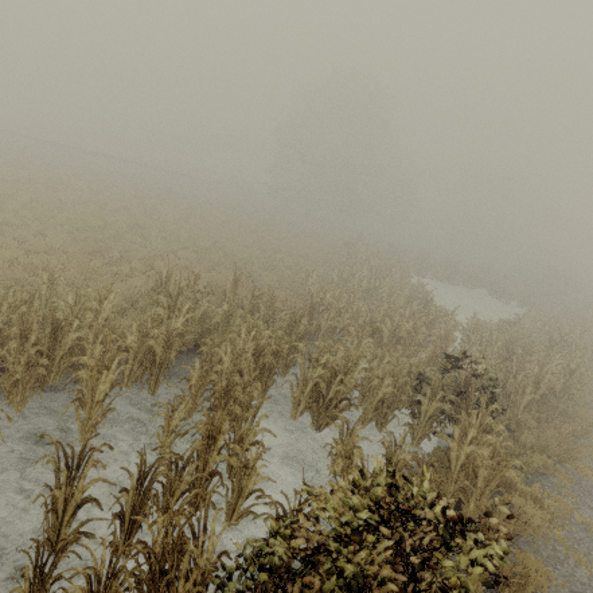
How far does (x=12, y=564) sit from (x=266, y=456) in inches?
173

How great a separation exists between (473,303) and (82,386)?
34.0 metres

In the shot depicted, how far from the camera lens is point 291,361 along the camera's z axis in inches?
452

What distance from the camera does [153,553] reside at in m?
4.38

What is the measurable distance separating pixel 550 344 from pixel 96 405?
58.0 ft

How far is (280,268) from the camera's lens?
2212 cm

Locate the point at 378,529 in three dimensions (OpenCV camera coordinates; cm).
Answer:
(71, 205, 421)

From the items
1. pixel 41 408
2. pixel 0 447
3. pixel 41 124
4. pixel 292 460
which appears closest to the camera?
pixel 0 447

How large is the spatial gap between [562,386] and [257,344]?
34.9ft

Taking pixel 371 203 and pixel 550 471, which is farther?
pixel 371 203

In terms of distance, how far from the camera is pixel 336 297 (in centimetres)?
1562

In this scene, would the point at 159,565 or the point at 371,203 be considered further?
the point at 371,203

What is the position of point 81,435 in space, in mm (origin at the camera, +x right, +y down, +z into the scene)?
(-3530, 2217, 6996)

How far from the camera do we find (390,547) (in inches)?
155

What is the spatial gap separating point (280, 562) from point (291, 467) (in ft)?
12.8

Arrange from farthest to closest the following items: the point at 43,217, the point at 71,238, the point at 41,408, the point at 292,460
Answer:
the point at 43,217 → the point at 71,238 → the point at 292,460 → the point at 41,408

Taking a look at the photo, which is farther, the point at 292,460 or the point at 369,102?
the point at 369,102

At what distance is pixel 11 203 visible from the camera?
1793 centimetres

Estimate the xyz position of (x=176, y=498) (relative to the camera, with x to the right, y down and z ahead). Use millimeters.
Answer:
(-1676, 2722, 6114)

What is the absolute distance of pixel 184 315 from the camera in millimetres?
10532
